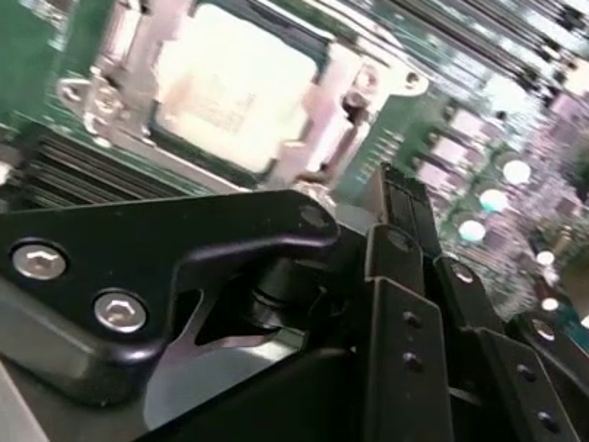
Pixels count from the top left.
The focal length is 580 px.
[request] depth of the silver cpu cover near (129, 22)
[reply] The estimated depth of the silver cpu cover near (129, 22) from the camera is 0.176 metres.
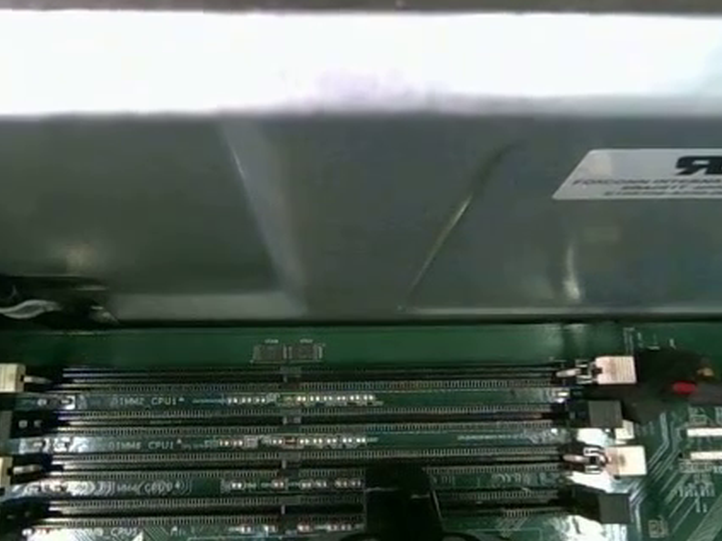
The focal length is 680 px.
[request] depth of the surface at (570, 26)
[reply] The estimated depth of the surface at (570, 26) from the camera is 0.032 metres.
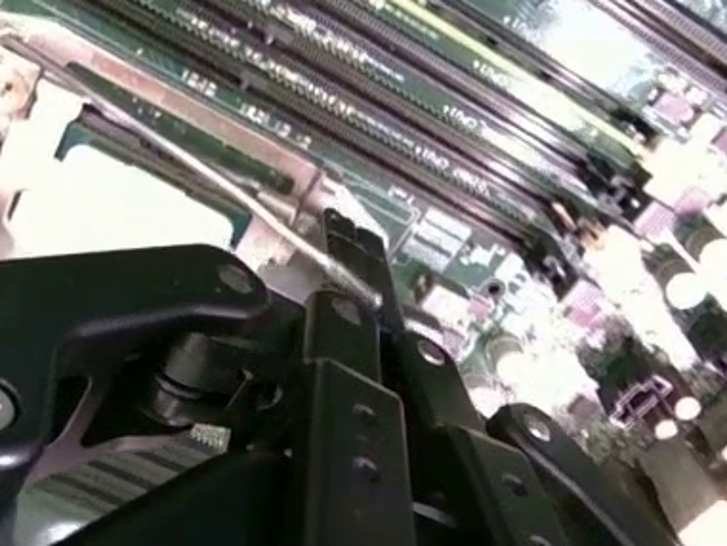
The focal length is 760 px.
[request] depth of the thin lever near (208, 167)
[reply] The estimated depth of the thin lever near (208, 167) from the camera is 0.161 metres.
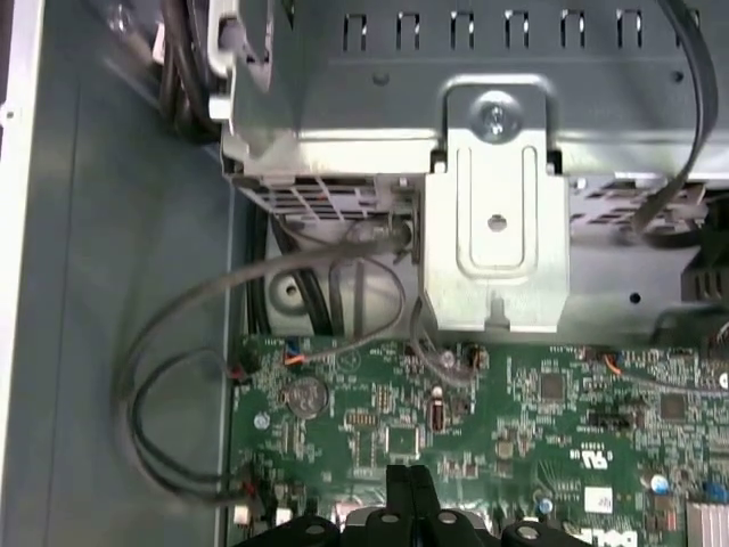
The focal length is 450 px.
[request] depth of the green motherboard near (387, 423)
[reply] The estimated depth of the green motherboard near (387, 423) from the camera is 0.227 metres.
